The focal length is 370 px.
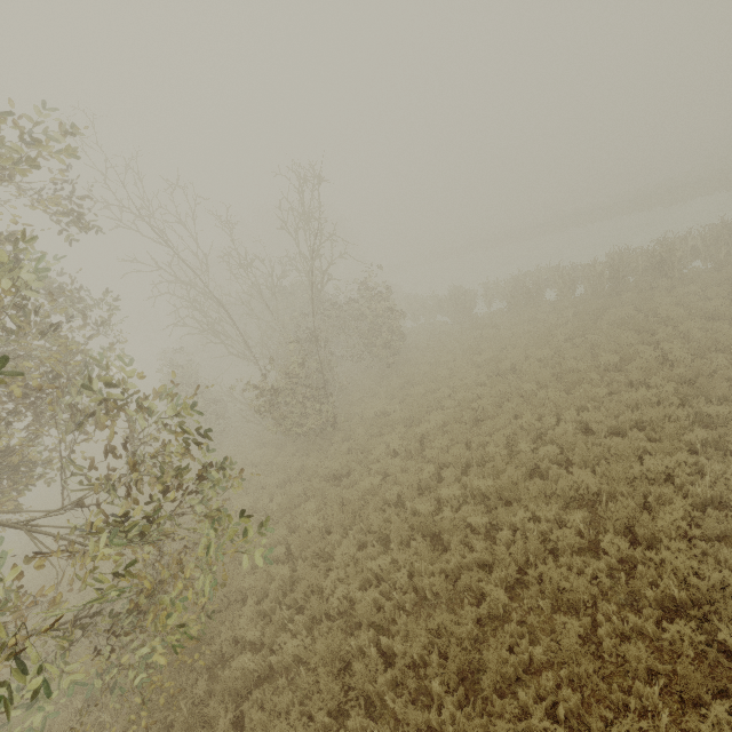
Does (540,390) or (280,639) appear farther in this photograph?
(540,390)

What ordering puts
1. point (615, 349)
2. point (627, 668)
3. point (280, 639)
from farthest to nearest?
point (615, 349)
point (280, 639)
point (627, 668)

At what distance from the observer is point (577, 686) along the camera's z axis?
16.6 feet

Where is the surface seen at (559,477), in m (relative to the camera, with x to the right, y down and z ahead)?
(4.54, 2.61, 8.57)

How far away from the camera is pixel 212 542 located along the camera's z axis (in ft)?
12.0

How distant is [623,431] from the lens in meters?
9.23

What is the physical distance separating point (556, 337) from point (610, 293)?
5204 millimetres

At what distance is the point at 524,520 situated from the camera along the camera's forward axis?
24.8 feet

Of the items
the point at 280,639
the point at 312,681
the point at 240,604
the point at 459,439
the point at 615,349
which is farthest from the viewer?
the point at 615,349

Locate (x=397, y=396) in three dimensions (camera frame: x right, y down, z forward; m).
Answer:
(1.33, 1.28, 15.51)

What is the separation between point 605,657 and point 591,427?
18.7ft

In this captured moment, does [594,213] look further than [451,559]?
Yes

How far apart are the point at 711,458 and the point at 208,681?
11092 millimetres

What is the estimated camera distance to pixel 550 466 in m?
8.80

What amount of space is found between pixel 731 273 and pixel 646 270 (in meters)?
3.24

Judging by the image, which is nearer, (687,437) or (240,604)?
(687,437)

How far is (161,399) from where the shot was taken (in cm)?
461

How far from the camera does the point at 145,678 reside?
4.96 m

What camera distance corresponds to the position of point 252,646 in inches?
295

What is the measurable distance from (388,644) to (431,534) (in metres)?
2.56

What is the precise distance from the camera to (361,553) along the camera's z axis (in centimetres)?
838

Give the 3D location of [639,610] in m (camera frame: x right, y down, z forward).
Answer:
(4.23, 3.77, 5.66)
